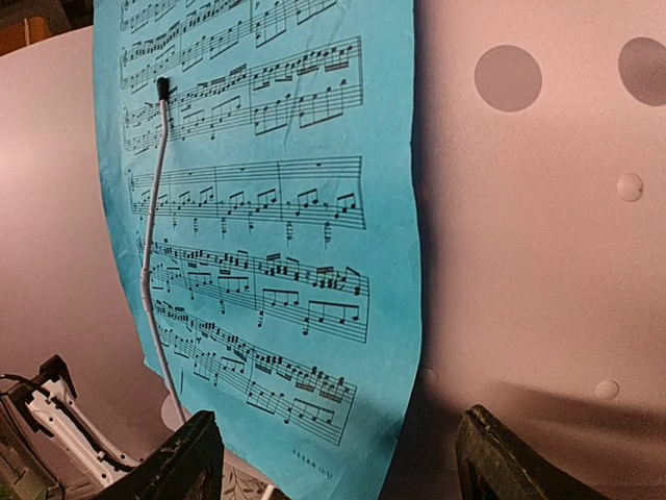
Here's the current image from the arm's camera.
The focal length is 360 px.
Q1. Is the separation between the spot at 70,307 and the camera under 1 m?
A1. yep

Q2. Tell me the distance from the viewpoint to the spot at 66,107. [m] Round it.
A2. 0.49 m from the camera.

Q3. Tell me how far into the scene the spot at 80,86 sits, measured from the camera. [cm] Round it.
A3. The spot at 80,86 sits about 49 cm away.

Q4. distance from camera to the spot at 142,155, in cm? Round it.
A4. Looks like 18 cm.

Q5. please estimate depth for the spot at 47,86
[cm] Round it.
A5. The depth is 45 cm.

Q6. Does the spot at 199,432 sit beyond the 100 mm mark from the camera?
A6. nope

